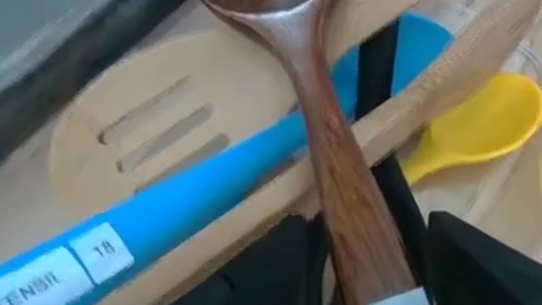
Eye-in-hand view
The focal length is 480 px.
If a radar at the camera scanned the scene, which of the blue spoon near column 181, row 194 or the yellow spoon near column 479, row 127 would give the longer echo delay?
The yellow spoon
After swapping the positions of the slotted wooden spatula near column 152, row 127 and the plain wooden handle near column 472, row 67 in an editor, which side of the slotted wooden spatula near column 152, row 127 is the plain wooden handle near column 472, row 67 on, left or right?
Left
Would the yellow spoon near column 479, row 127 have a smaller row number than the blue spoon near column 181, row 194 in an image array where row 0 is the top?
Yes
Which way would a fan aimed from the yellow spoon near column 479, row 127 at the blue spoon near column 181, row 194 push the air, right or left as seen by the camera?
Left
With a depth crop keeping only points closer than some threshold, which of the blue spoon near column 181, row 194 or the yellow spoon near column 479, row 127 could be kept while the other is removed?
The blue spoon
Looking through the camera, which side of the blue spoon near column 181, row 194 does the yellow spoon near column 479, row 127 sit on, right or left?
Right
